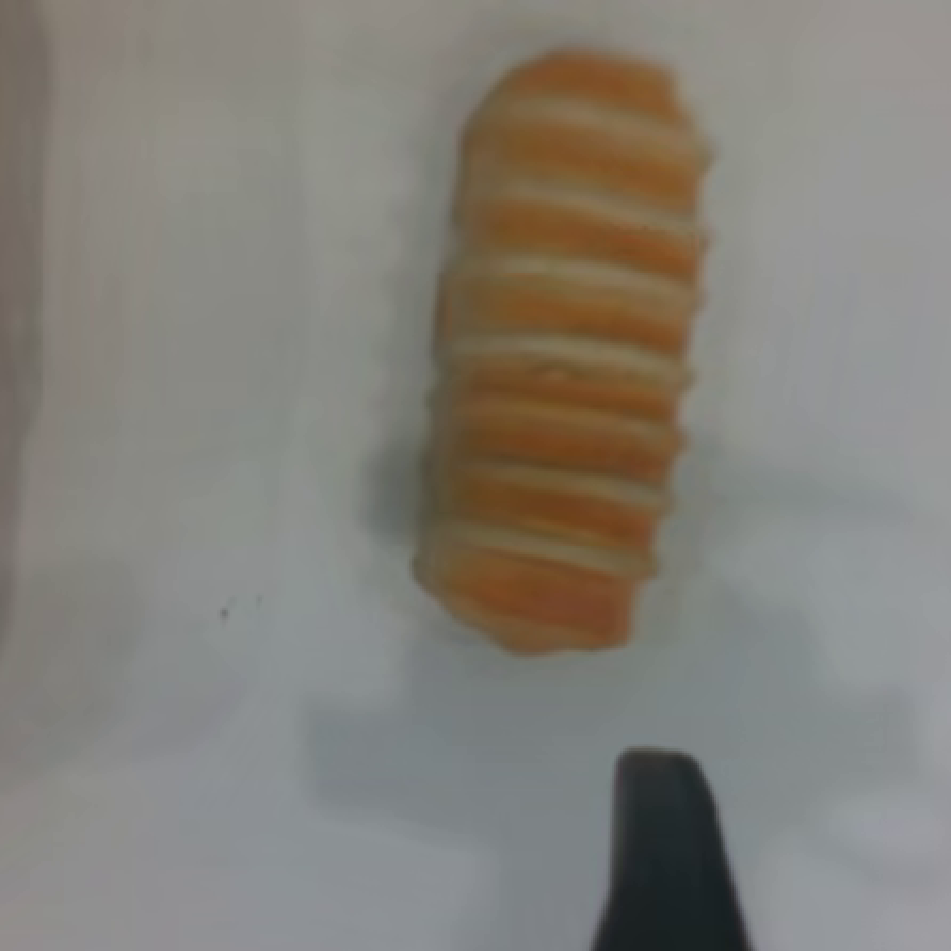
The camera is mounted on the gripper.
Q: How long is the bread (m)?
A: 0.144 meters
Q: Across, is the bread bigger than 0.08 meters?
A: nope
